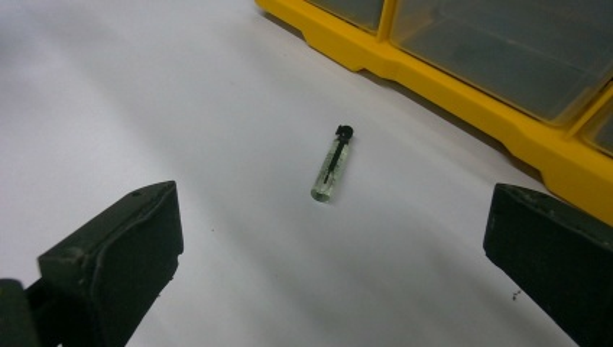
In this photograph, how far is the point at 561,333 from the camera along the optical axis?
126 millimetres

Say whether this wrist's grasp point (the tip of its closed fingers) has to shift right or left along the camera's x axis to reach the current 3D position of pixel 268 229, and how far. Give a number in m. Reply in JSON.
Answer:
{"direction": "left", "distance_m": 0.027}

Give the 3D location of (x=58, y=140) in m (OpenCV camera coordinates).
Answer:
(-0.148, -0.019, 0.186)

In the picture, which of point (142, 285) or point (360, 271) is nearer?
point (142, 285)

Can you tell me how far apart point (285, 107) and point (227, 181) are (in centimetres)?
6.7

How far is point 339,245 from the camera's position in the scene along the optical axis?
0.15 m

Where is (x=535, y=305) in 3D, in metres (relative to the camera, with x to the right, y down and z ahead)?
(0.098, 0.057, 0.133)

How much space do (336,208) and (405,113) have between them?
8.8 centimetres

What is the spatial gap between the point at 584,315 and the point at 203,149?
0.17 metres

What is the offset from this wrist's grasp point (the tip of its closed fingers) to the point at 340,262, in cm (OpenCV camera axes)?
(0.7, 3.4, 3.1)

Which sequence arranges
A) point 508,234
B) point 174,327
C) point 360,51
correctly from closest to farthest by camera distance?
point 508,234
point 174,327
point 360,51

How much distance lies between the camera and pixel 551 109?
0.16 meters

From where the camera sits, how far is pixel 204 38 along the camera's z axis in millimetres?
260

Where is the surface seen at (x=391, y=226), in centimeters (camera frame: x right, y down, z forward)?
(4.2, 2.6, 15.5)

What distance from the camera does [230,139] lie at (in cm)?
18.9

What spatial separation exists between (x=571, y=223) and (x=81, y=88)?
0.27 meters

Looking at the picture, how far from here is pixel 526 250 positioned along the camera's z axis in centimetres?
7.8

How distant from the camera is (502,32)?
0.15 m

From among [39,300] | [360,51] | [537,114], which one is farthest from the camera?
[360,51]

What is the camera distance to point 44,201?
0.524 ft

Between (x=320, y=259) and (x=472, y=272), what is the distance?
69mm

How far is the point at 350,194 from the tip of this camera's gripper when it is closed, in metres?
0.06

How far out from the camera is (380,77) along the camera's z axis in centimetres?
21.4

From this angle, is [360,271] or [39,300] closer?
[39,300]

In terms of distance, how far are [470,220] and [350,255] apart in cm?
6.5

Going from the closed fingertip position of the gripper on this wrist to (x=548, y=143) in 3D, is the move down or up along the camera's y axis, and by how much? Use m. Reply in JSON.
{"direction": "up", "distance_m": 0.021}

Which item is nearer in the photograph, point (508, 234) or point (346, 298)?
point (508, 234)
